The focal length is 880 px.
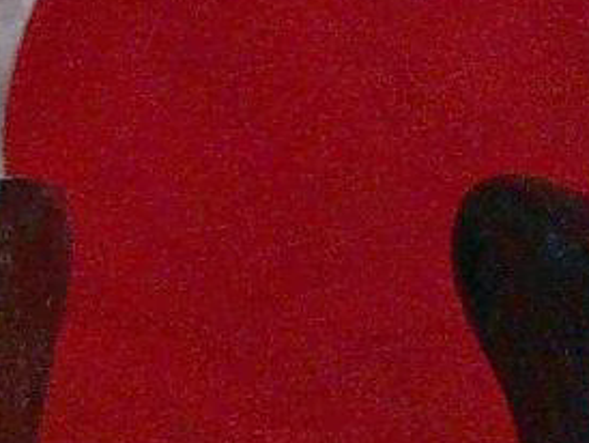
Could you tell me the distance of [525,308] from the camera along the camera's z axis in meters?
0.089

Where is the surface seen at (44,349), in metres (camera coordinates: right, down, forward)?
(-0.026, 0.013, 0.091)

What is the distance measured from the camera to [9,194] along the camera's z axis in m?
0.088

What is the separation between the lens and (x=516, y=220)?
0.301 ft

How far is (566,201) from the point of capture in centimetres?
8.9

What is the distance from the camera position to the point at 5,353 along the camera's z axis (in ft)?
0.243

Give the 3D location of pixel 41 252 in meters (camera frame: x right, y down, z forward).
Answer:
(-0.026, 0.003, 0.089)

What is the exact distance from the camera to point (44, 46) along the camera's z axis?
19.9 centimetres

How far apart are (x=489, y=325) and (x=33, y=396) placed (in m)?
0.049

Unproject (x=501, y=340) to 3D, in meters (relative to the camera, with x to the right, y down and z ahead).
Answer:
(0.022, 0.012, 0.097)

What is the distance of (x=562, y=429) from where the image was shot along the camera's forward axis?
8.2 cm

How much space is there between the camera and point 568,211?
0.086 meters

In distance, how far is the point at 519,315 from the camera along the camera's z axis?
0.298 ft
